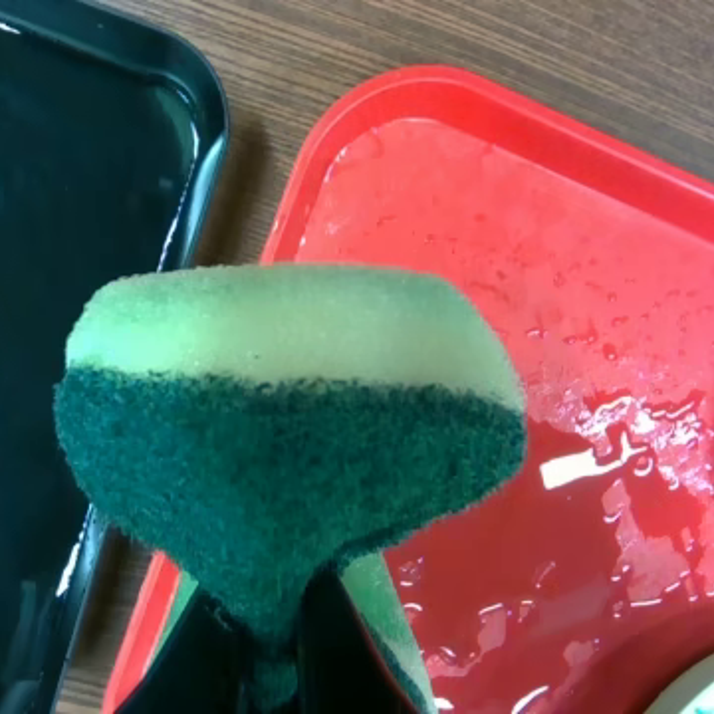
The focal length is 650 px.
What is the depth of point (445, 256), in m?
0.238
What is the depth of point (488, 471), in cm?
7.8
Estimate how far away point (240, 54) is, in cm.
21.8
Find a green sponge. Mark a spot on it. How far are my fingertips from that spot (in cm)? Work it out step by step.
Where the fingertips would meet: at (269, 586), depth ≈ 9.5 cm
Green sponge: at (288, 407), depth ≈ 7.1 cm
Ahead = object depth - fingertip depth = 7.1 - 9.5 = -2.4 cm
Right of the fingertips ≈ 0.2 cm
Down from the fingertips ≈ -2.8 cm
Distance = sqrt(ahead^2 + right^2 + down^2) = sqrt((-2.4)^2 + 0.2^2 + (-2.8)^2) = 3.7 cm
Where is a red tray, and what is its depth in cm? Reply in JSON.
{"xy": [677, 308], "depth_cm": 25.5}
